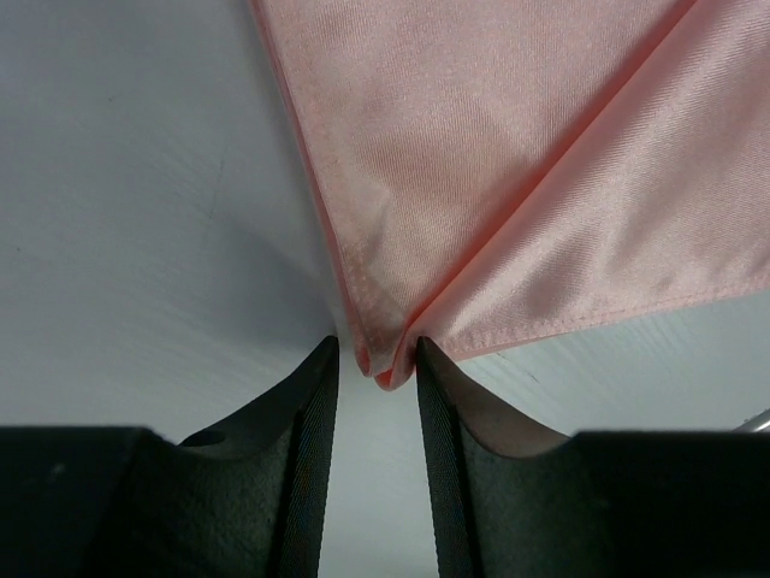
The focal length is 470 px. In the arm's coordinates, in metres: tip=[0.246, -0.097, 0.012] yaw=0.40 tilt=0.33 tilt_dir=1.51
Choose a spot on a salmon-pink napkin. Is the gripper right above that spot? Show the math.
Salmon-pink napkin: at (535, 169)
Going straight down, the gripper lands at: (374, 343)
Gap right in the picture ≈ 0.044 m
Gap up in the picture ≈ 0.055 m
Picture right, in the arm's axes = (cos(yaw), sin(yaw)) = (cos(0.40), sin(0.40)) = (0.921, 0.389)
Picture up, in the arm's axes = (-sin(yaw), cos(yaw)) = (-0.389, 0.921)
Move = gap right × picture right + gap up × picture up = 0.044 × (0.921, 0.389) + 0.055 × (-0.389, 0.921) = (0.019, 0.068) m
Target = tip + move = (0.246, -0.097) + (0.019, 0.068) = (0.265, -0.029) m
Length of the move = √(0.019² + 0.068²) = 0.071 m
Lined up (within 0.02 m)? 0.071 ≥ 0.02, so no
